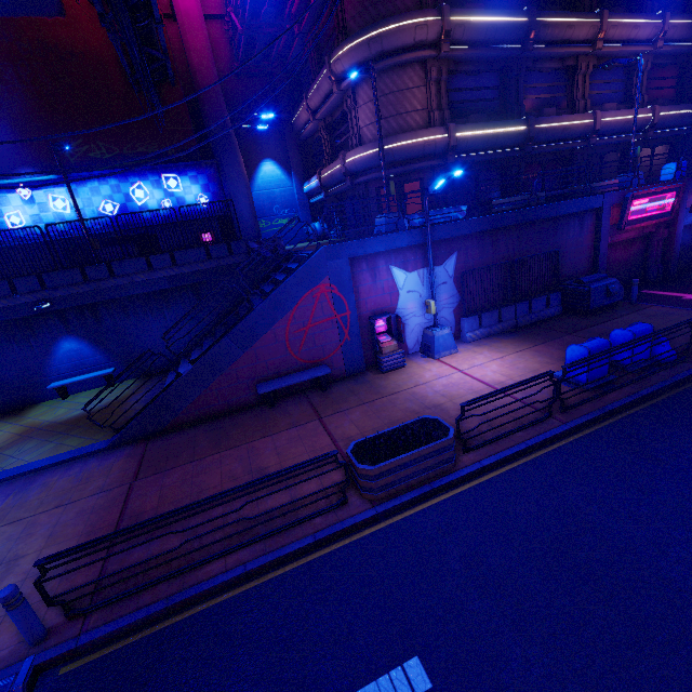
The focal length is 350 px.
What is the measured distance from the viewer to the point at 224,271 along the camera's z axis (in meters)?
16.3

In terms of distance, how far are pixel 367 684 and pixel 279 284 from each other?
377 inches

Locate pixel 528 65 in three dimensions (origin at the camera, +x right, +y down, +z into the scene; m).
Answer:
(9.87, -15.21, 18.75)

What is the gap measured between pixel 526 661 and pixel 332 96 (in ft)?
78.5

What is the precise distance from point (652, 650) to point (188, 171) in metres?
24.8

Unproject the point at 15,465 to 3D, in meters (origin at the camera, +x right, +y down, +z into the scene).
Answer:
(-9.83, 3.56, 10.30)

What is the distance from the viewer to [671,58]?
73.5ft

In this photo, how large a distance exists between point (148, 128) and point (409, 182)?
15.1m

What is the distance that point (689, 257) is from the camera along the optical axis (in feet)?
64.0

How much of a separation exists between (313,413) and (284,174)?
24096mm

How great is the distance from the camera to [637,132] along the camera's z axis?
22.0 metres

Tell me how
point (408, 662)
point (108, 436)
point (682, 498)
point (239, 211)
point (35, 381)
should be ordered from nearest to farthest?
point (408, 662) → point (682, 498) → point (108, 436) → point (35, 381) → point (239, 211)

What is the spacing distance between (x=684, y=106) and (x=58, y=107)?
37.4 meters

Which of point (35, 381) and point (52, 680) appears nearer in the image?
point (52, 680)

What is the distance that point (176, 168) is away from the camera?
786 inches

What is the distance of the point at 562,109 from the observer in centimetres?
2050

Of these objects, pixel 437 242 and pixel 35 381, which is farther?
pixel 35 381

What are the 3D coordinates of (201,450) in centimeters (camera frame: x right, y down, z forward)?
(-401, 290, 962)

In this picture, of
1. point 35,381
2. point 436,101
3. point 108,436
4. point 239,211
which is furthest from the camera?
point 239,211

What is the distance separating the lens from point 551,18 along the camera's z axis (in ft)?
57.7

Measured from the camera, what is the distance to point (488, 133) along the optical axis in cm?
1791

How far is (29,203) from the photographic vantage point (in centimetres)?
1812

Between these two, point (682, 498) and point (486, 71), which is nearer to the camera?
point (682, 498)
